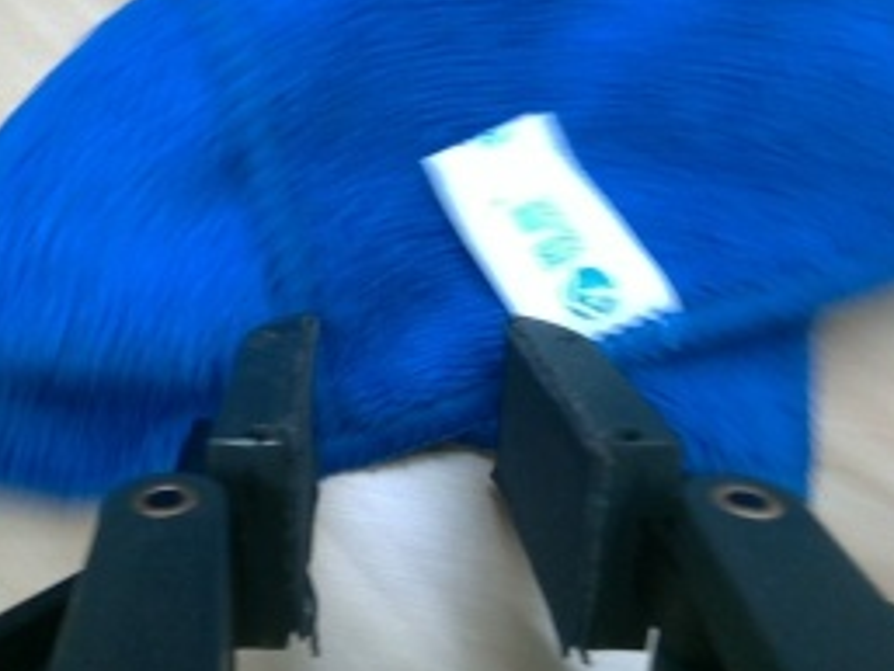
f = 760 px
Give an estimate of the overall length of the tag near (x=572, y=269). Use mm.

31 mm

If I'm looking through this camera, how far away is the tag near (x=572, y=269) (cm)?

9.6 cm

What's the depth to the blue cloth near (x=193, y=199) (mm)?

98 mm

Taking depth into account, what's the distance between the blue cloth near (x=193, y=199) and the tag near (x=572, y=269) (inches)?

2.0 in

